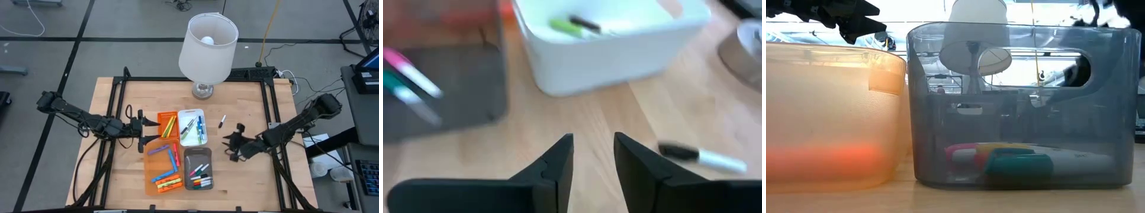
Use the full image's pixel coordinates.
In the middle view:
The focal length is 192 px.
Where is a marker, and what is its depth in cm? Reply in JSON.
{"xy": [703, 157], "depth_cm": 18.9}
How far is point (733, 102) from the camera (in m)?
0.249
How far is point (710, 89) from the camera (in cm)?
25.7
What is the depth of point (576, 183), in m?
0.169
